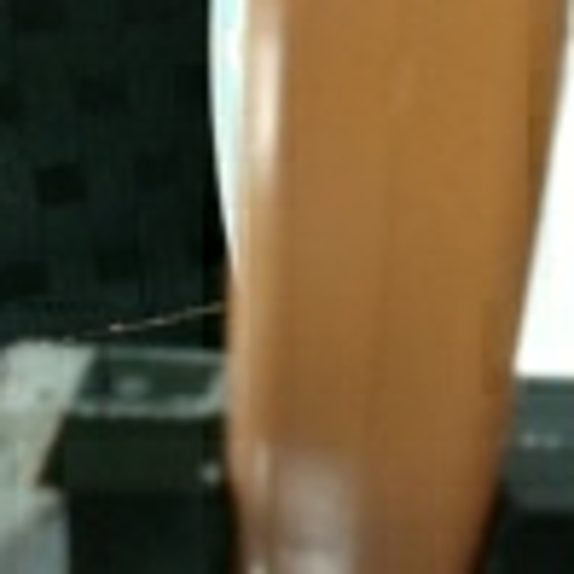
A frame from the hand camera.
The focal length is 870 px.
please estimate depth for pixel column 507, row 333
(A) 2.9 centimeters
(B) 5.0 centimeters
B

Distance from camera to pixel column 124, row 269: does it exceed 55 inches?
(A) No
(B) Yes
A

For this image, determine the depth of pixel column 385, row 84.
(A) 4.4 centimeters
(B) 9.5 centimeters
A

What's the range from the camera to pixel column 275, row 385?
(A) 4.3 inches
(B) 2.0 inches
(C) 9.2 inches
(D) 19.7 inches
B

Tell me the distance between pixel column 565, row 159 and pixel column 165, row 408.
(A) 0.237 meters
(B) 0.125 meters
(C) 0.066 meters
B

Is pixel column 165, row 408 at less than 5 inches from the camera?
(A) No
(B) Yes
B

